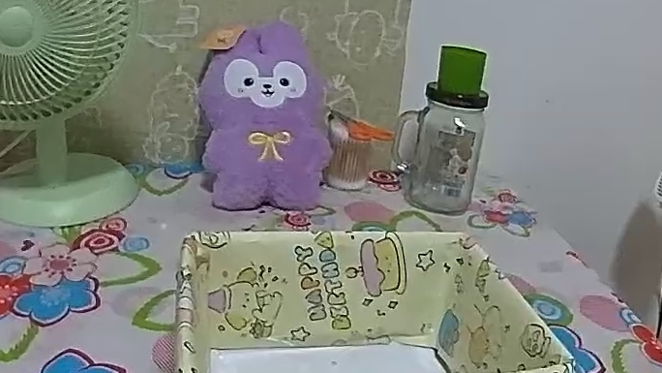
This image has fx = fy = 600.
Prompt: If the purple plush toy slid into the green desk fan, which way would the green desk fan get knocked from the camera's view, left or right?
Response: left

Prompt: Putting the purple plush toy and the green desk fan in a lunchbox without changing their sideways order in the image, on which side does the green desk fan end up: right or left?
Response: left

